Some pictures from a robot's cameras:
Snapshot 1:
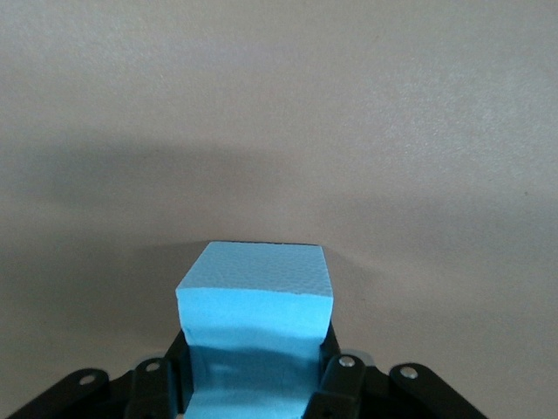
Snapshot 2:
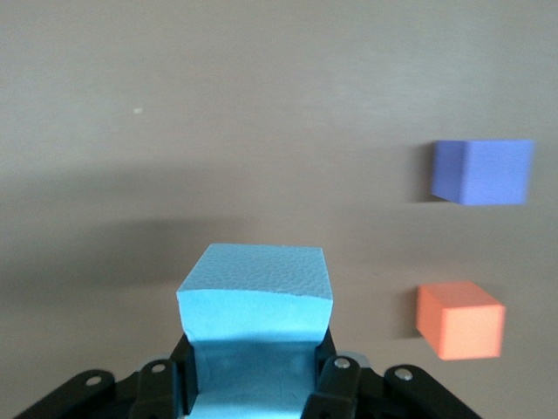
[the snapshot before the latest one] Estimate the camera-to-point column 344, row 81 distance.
roughly 16.5 cm
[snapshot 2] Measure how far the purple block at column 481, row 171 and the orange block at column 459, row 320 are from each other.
roughly 15.5 cm
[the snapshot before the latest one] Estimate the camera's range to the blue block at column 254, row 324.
roughly 12.7 cm
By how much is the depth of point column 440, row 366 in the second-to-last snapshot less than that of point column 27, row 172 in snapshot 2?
15.5 cm
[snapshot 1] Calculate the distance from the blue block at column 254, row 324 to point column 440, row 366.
roughly 13.0 cm
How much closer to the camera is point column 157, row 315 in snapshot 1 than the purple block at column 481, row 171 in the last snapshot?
11.2 cm
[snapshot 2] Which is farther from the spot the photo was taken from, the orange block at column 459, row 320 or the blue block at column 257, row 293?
the orange block
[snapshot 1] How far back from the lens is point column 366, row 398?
roughly 10.3 cm
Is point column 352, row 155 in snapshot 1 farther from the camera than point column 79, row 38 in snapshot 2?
no
